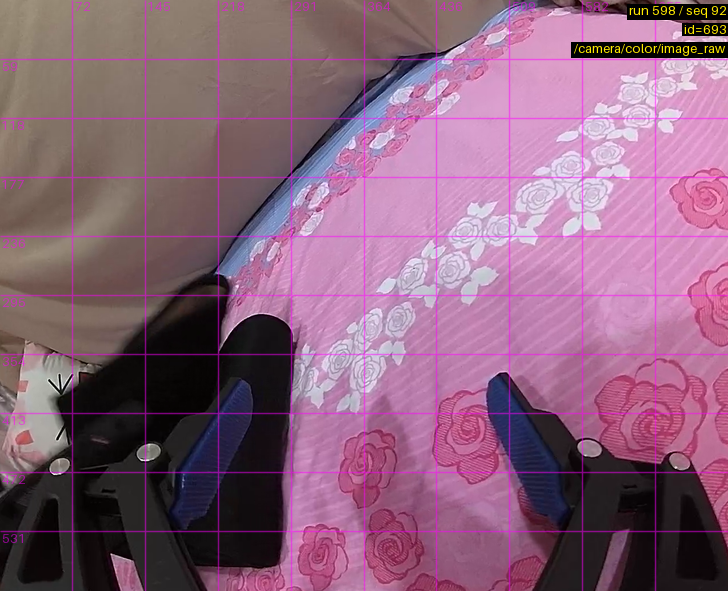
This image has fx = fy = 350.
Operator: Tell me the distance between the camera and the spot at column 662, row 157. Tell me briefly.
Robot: Looks like 11.6 cm.
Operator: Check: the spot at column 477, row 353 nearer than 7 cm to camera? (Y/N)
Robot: N
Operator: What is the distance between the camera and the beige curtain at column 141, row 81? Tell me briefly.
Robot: Around 31.3 cm.
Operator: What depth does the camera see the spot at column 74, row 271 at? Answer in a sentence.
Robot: The depth is 44.3 cm.
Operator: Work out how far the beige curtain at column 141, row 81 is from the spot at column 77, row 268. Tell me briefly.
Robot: Roughly 31.6 cm.
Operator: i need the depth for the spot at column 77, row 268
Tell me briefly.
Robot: Estimated at 44.1 cm.
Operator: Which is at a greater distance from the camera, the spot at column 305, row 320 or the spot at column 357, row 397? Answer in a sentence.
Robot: The spot at column 305, row 320 is the farther one.
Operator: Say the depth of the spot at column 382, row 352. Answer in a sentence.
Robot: It's roughly 18.9 cm from the lens.
